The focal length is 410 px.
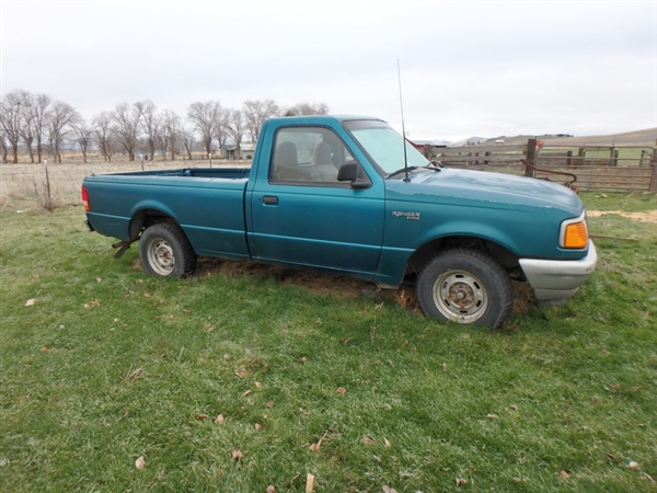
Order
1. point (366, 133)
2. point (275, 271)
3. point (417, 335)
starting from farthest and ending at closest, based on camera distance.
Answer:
point (275, 271)
point (366, 133)
point (417, 335)

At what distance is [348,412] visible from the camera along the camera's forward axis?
8.71ft

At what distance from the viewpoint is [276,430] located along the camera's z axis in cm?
253

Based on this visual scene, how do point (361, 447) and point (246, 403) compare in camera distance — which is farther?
point (246, 403)

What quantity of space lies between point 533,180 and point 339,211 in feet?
6.53

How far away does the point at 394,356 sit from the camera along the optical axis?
326cm

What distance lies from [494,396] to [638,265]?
11.6ft

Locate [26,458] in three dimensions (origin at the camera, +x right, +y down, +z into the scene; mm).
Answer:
(-1762, 1237, 2381)

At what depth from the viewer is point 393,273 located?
12.6ft

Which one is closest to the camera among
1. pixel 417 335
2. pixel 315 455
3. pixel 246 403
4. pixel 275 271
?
pixel 315 455

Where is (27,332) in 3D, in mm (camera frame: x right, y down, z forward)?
(-2883, 824, 3910)

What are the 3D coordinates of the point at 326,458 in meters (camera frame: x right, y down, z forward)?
(-0.01, 1.20, 2.31)

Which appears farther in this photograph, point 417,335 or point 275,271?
point 275,271

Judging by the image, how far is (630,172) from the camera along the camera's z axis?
1384 cm

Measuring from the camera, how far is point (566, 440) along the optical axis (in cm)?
235

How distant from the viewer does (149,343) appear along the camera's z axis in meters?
3.60

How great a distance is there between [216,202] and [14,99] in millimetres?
88455

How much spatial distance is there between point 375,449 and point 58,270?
17.8ft

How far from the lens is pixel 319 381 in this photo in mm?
2990

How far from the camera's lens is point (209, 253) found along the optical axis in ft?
15.8

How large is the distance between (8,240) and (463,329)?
825 cm

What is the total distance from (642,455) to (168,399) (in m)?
2.90
